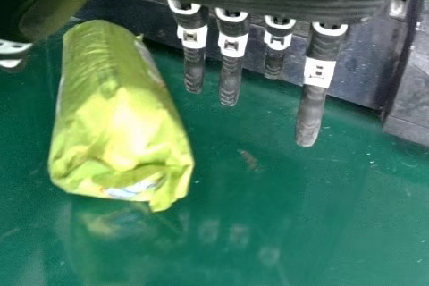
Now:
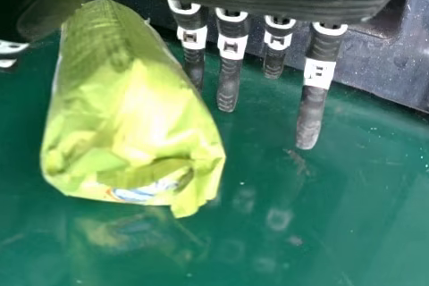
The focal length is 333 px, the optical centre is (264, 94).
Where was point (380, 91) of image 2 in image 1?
[334, 93]
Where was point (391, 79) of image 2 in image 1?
[343, 81]
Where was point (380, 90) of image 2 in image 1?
[334, 92]
